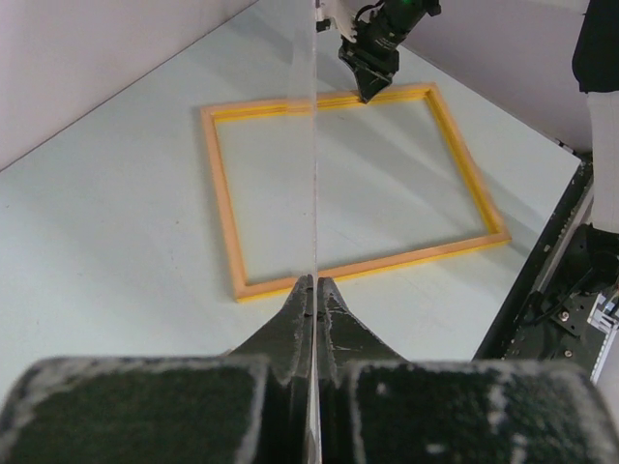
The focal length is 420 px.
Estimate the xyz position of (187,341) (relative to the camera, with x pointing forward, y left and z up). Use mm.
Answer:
(547, 159, -143)

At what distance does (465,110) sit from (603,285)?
1.286 ft

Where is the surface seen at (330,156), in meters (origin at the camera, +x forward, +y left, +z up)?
(0.705, -0.036, 0.128)

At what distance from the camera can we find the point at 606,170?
1.601 feet

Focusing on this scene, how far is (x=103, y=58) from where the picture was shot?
25.21 inches

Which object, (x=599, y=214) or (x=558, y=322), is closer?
(x=599, y=214)

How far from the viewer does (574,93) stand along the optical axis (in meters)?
0.763

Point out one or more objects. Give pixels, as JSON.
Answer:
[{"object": "thin clear sheet", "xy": [311, 145]}]

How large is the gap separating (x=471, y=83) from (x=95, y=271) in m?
0.780

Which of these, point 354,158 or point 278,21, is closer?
point 354,158

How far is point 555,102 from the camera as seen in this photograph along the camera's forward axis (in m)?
0.799

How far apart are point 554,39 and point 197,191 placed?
0.674 meters

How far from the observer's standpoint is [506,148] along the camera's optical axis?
758 millimetres

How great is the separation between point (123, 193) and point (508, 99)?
764mm

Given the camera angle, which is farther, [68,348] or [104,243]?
[104,243]

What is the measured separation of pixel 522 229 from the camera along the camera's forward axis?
0.684 meters

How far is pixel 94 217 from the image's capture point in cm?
60.8

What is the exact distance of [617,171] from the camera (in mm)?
480
